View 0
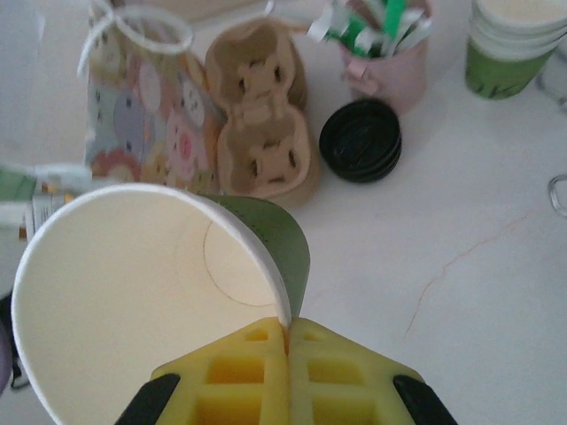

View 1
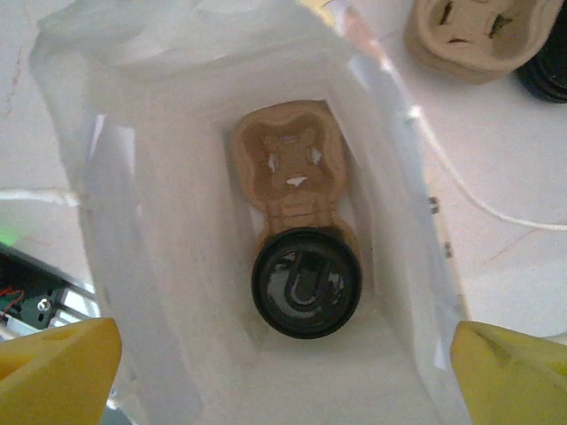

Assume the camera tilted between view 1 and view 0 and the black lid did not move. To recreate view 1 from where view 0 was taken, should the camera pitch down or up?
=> up
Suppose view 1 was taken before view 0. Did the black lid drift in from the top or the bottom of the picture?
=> the bottom
